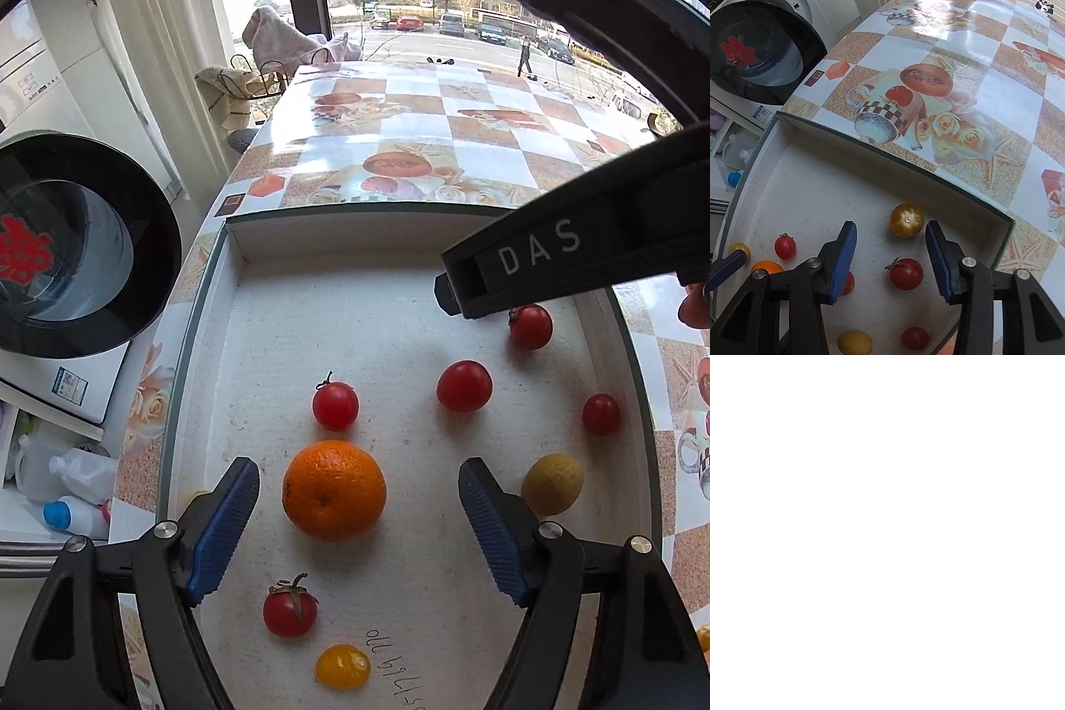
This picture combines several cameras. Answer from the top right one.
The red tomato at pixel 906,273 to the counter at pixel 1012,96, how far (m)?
0.178 meters.
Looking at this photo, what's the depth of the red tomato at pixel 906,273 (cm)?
10.8 centimeters.
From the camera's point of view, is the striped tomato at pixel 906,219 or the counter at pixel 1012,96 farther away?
The counter.
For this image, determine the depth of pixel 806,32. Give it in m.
0.307 meters.
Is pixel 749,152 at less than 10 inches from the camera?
No.
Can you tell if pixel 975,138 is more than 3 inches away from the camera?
Yes.
